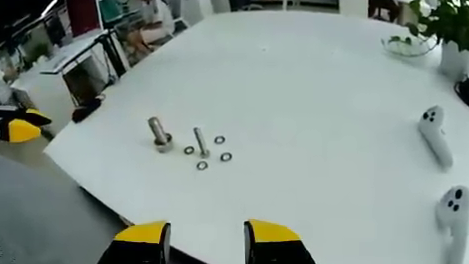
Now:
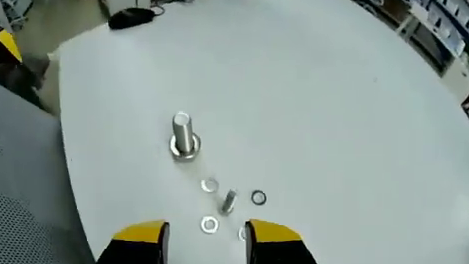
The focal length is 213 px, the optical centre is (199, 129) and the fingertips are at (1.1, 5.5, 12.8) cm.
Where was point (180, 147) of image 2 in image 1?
[159, 141]
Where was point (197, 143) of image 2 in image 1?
[168, 135]
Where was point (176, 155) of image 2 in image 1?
[158, 147]
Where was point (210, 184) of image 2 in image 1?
[188, 149]
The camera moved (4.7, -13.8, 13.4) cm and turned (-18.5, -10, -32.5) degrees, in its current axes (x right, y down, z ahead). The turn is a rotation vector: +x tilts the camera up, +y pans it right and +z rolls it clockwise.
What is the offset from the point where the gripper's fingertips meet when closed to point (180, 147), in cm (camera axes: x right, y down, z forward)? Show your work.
Same point in image 1: (159, 141)
Lens distortion: small
Without the rotation = (159, 141) rotated by (18.5, 10, 32.5) degrees = (213, 61)
Shift in y = 61 - 147 = -86 px
Pixels from centre = 61 - 129 = -68 px
Depth = (focal length * move down - pixels from centre * move ahead) / shift = (213 * (-13.8) - (-68) * 13.4) / (-86) = (-2939.4 - (-911.2)) / (-86) = -2028.2 / (-86) = 23.6 cm
Right of the camera = (x - centre x) * depth / focal length = (180 - 199) * 23.6 / 213 = -2.1 cm
Down from the camera = (y - centre y) * depth / focal length = (147 - 129) * 23.6 / 213 = 2.0 cm
Offset = (right, down, depth) - fingertips = (-2.1, 2.0, 23.6) - (1.1, 5.5, 12.8) = (-3.2, -3.5, 10.8) cm
Would the fingertips close on that exact spot? no
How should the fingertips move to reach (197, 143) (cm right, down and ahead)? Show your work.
Same point in image 1: (168, 135)
Lens distortion: small
Without the rotation = (168, 135) rotated by (18.5, 10, 32.5) degrees = (225, 60)
Shift in y = 60 - 143 = -83 px
Pixels from centre = 60 - 129 = -69 px
Depth = (focal length * move down - pixels from centre * move ahead) / shift = (213 * (-13.8) - (-69) * 13.4) / (-83) = (-2939.4 - (-924.6)) / (-83) = -2014.8 / (-83) = 24.3 cm
Right of the camera = (x - centre x) * depth / focal length = (197 - 199) * 24.3 / 213 = -0.2 cm
Down from the camera = (y - centre y) * depth / focal length = (143 - 129) * 24.3 / 213 = 1.6 cm
Offset = (right, down, depth) - fingertips = (-0.2, 1.6, 24.3) - (1.1, 5.5, 12.8) = (-1.3, -3.9, 11.5) cm
Would the fingertips close on that exact spot? no
